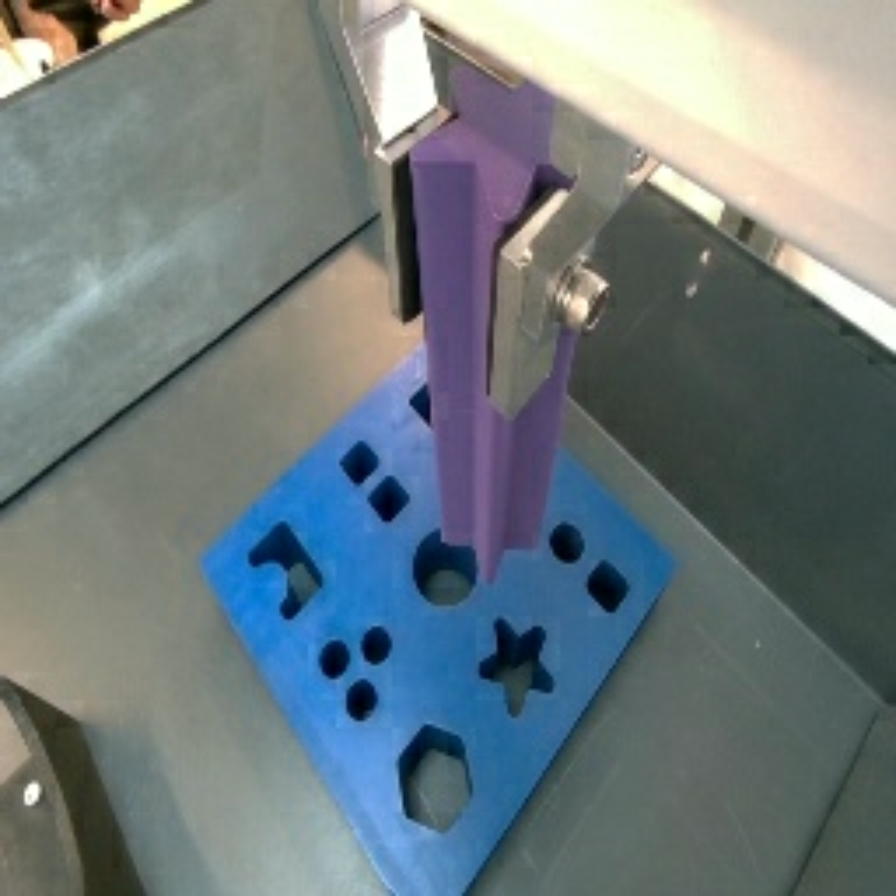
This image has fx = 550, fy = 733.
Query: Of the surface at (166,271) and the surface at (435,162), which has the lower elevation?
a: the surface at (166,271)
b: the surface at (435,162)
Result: a: the surface at (166,271)
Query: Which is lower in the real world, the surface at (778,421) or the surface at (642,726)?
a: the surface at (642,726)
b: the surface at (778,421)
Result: a: the surface at (642,726)
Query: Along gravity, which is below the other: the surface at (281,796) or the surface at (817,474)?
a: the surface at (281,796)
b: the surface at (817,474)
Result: a: the surface at (281,796)
